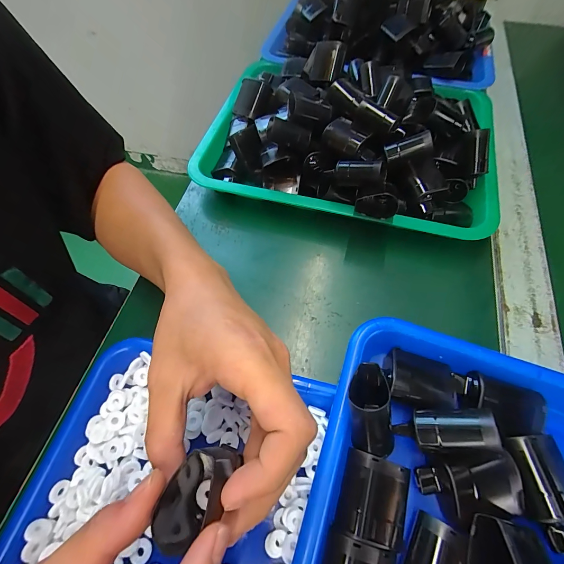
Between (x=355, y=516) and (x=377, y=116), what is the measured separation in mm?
329

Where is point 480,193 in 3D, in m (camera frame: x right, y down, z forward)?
(0.209, -0.093, 0.313)

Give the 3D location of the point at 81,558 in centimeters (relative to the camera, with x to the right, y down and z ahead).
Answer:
(-7.9, 10.8, 11.7)

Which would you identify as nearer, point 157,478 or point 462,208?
point 157,478

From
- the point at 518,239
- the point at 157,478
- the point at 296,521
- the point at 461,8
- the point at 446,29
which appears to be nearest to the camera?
the point at 157,478

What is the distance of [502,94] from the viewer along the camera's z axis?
0.508 m

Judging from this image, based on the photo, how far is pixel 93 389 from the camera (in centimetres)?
23.5

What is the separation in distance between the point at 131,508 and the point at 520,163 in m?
0.493

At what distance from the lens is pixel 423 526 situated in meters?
0.164

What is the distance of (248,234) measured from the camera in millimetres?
336

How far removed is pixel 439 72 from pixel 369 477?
0.492 metres

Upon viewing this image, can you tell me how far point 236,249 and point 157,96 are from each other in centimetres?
91.8

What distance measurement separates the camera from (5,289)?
0.724 feet

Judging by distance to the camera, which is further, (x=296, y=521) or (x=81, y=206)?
(x=81, y=206)

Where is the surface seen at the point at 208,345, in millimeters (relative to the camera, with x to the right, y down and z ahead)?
(-35, 30, 140)

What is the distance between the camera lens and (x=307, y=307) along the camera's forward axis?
287 millimetres

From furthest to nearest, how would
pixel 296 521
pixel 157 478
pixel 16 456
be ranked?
pixel 16 456 → pixel 296 521 → pixel 157 478

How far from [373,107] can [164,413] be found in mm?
318

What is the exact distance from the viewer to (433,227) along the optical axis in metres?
0.291

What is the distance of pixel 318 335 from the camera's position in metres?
0.273

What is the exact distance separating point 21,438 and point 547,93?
1.104 metres

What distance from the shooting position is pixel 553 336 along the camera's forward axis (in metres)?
0.267

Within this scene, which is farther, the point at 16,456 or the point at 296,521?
the point at 16,456
